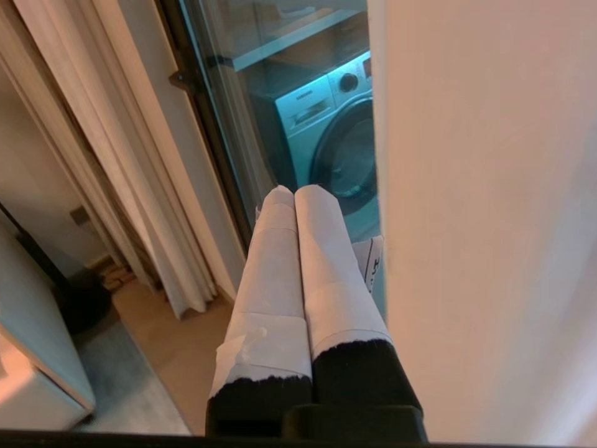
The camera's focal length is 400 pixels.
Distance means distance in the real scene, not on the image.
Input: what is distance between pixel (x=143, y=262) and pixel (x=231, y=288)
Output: 0.510 m
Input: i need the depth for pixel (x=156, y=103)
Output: 1.026 m
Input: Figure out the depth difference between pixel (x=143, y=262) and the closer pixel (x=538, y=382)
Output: 1.406 m
